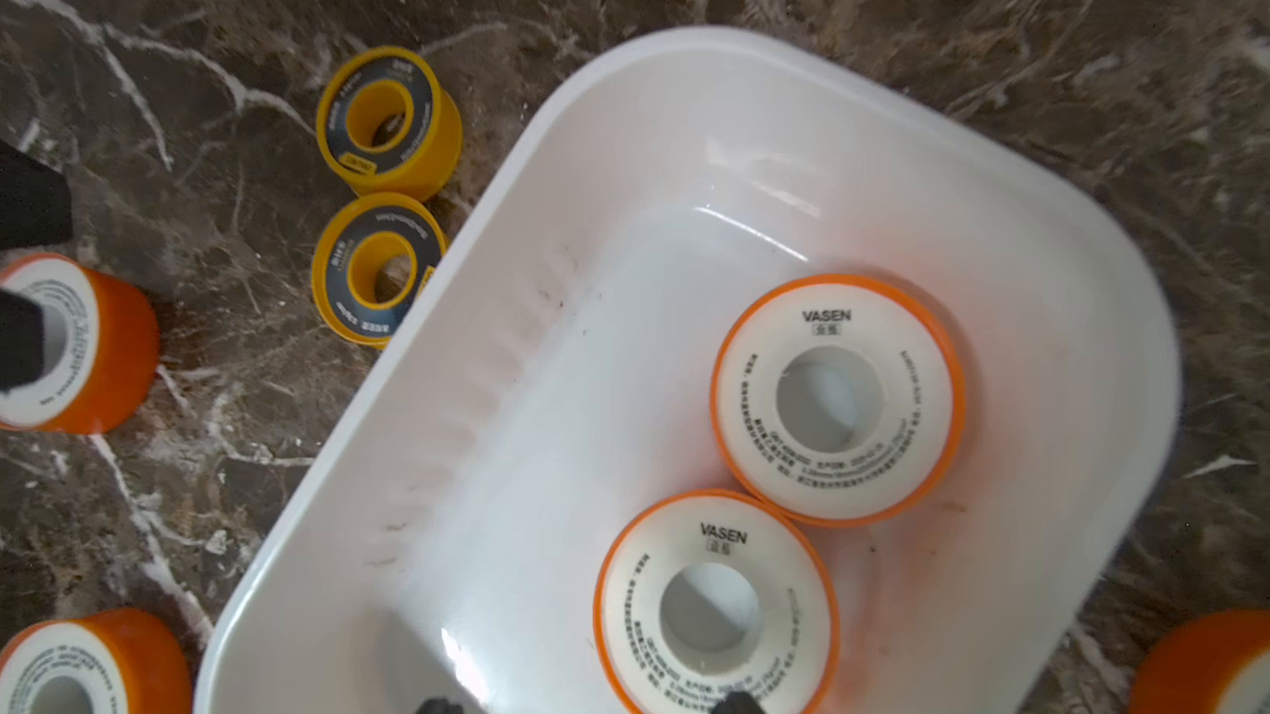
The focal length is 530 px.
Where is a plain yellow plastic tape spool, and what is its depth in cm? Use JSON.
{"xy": [386, 116], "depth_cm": 22.6}
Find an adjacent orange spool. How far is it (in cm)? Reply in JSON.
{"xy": [91, 389], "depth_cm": 21.8}
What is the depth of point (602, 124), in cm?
16.3
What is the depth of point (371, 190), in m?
0.214
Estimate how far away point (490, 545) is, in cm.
19.8
